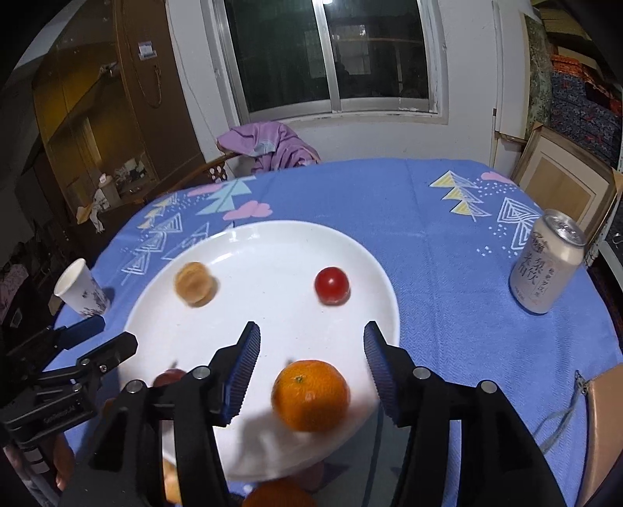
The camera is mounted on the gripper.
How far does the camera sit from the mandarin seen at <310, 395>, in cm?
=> The mandarin seen at <310, 395> sits about 12 centimeters away.
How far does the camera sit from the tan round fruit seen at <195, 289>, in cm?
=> The tan round fruit seen at <195, 289> sits about 21 centimeters away.
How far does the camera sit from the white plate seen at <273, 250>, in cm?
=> The white plate seen at <273, 250> sits about 27 centimeters away.
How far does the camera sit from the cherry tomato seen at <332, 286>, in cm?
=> The cherry tomato seen at <332, 286> sits about 20 centimeters away.
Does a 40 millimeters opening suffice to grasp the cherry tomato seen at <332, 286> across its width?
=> Yep
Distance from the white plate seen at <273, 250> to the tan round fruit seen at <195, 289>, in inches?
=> I get 4 inches.
